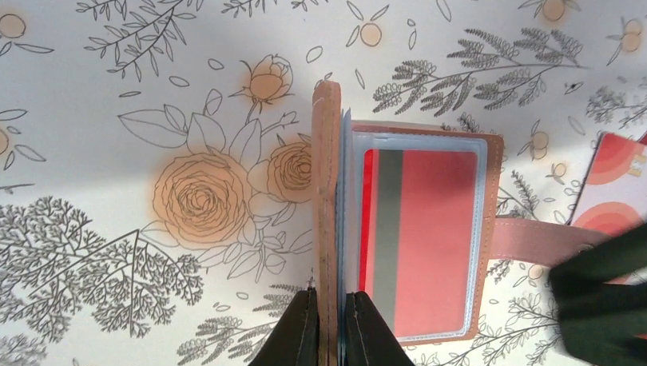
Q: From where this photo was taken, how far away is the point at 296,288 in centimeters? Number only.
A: 15.9
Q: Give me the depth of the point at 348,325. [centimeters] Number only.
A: 7.4
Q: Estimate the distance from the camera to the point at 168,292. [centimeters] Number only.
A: 14.9
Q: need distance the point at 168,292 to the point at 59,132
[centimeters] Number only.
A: 7.7
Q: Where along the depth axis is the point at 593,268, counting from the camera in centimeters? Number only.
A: 10.8
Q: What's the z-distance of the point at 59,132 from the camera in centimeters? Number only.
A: 13.0
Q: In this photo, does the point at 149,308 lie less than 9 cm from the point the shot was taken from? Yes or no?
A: No
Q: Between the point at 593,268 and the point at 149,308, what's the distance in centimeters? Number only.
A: 16.8
